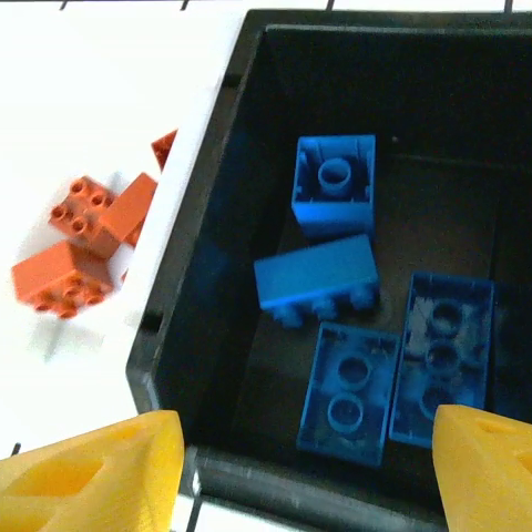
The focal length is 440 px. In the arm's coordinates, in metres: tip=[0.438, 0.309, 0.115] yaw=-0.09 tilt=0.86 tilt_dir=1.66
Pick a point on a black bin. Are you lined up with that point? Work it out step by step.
Black bin: pixel (207, 222)
Where the gripper would land, going straight down: (346, 437)
Offset right in the picture ≈ -0.036 m
Offset up in the picture ≈ 0.067 m
Picture right, in the arm's axes = (cos(yaw), sin(yaw)) = (cos(-0.09), sin(-0.09)) = (0.996, -0.090)
Picture up, in the arm's axes = (-sin(yaw), cos(yaw)) = (0.090, 0.996)
Move = offset right × picture right + offset up × picture up = -0.036 × (0.996, -0.090) + 0.067 × (0.090, 0.996) = (-0.030, 0.070) m
Goal = tip + move = (0.438, 0.309) + (-0.030, 0.070) = (0.408, 0.379) m
Length of the move = √((-0.030)² + 0.070²) = 0.076 m
Lined up (within 0.02 m)? 0.076 ≥ 0.02, so no
